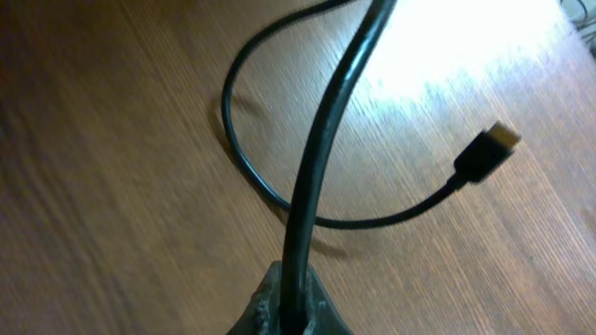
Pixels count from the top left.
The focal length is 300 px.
Prompt: Estimate the distance between the camera and the spot at pixel (159, 247). Measure in mm.
Response: 188

Prompt: Estimate the distance between the camera and the spot at pixel (257, 178). Measure in mm.
Response: 196

Prompt: Estimate the distance between the camera and the spot at pixel (144, 283). Measure in mm.
Response: 185

Prompt: Estimate the distance between the camera and the spot at pixel (262, 273). Measure in mm.
Response: 193

Prompt: Estimate the distance between the camera and the spot at pixel (480, 185). Measure in mm.
Response: 217

Prompt: Estimate the distance between the camera and the spot at pixel (270, 315). Measure in mm.
Response: 62

Prompt: The spot at pixel (580, 281) — depth, in mm?
Response: 219

